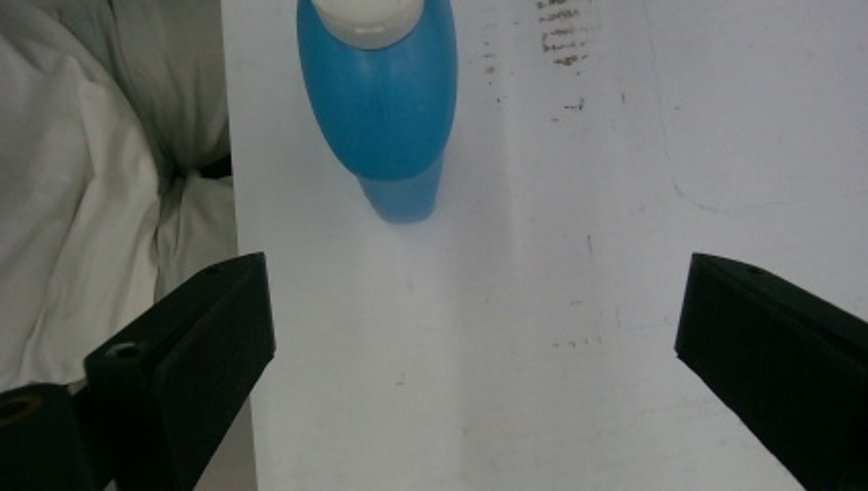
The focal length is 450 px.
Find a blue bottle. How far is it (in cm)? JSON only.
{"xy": [377, 64], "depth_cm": 13.5}
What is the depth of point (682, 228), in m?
0.305
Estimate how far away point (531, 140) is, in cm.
30.9
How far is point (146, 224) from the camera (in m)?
0.389
